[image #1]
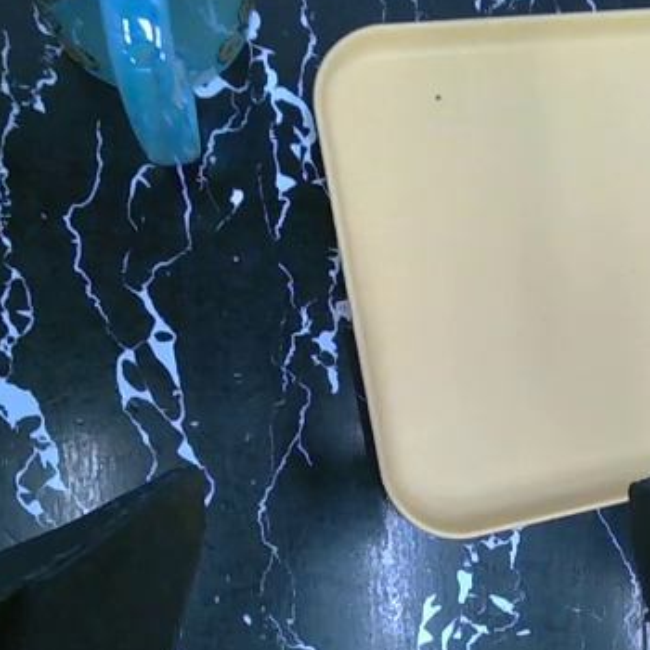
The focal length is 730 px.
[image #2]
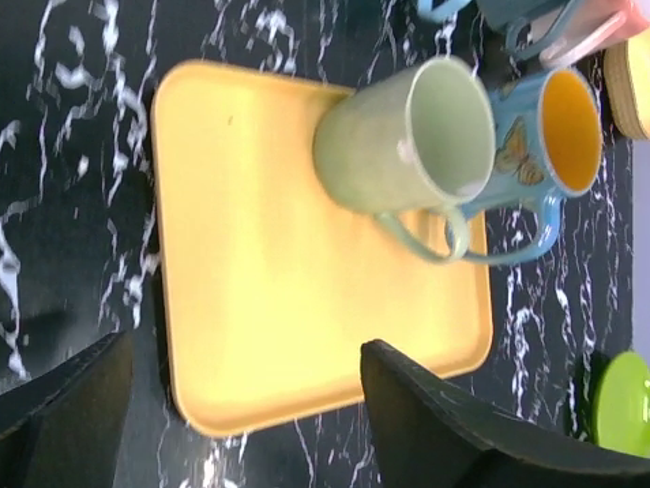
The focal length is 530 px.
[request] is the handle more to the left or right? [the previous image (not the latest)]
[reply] left
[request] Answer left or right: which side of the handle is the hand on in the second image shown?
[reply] left
